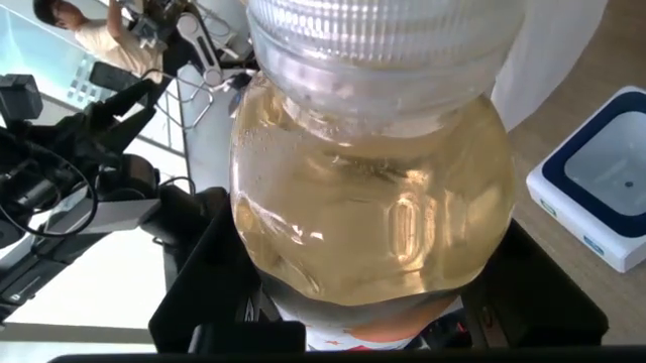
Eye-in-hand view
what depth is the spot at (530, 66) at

28.8 cm

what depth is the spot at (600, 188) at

25.3 cm

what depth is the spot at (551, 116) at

35.7 cm

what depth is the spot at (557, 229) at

31.0 cm

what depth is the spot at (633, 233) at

23.0 cm

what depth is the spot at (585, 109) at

34.0 cm

